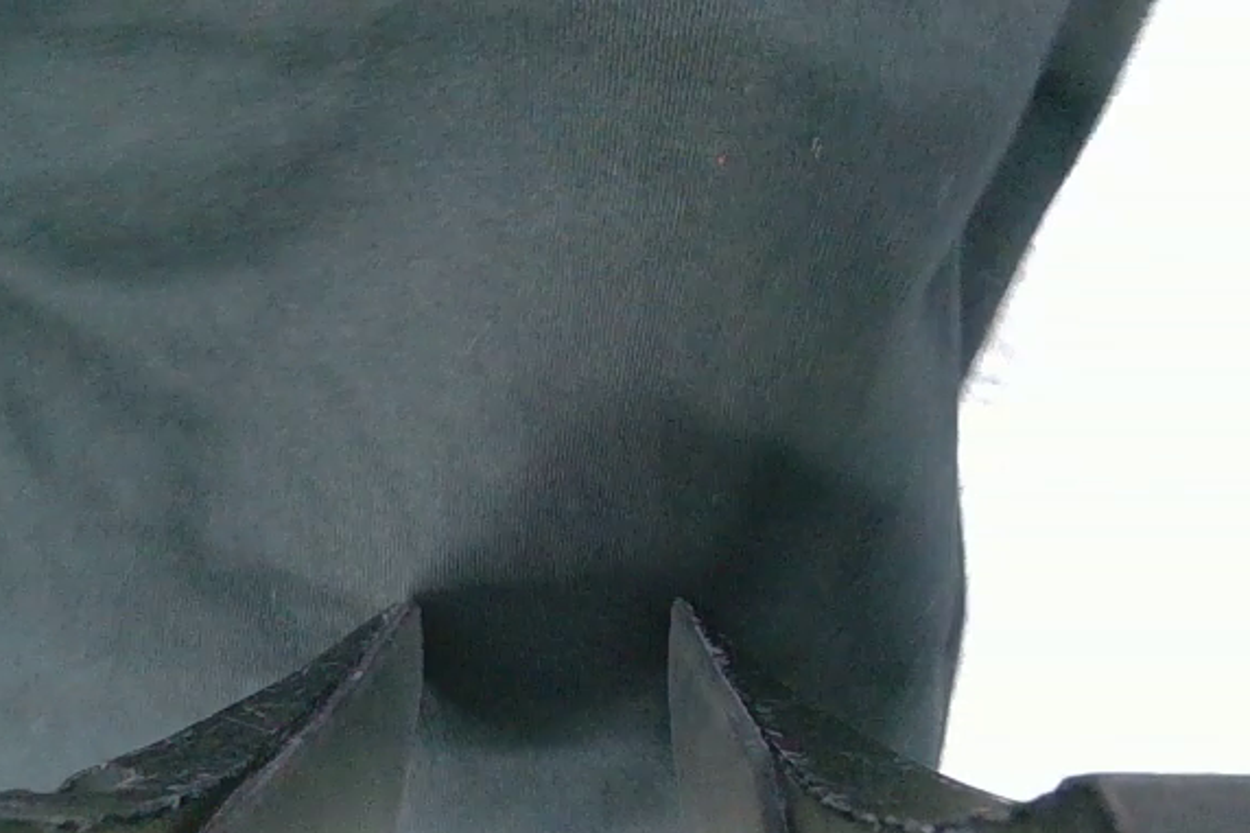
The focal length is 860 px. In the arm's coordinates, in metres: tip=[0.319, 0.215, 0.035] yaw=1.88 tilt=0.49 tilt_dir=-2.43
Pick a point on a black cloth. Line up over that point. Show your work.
Black cloth: pixel (547, 318)
Spot straight below the gripper: (542, 626)
Gap right in the picture ≈ 0.002 m
Gap up in the picture ≈ 0.054 m
Picture right, in the arm's axes = (cos(yaw), sin(yaw)) = (cos(1.88), sin(1.88)) = (-0.304, 0.953)
Picture up, in the arm's axes = (-sin(yaw), cos(yaw)) = (-0.953, -0.304)
Move = gap right × picture right + gap up × picture up = 0.002 × (-0.304, 0.953) + 0.054 × (-0.953, -0.304) = (-0.052, -0.015) m
Goal = tip + move = (0.319, 0.215) + (-0.052, -0.015) = (0.267, 0.200) m
Length of the move = √((-0.052)² + (-0.015)²) = 0.054 m
Lined up before moving (within 0.02 m)? 0.054 ≥ 0.02, so no
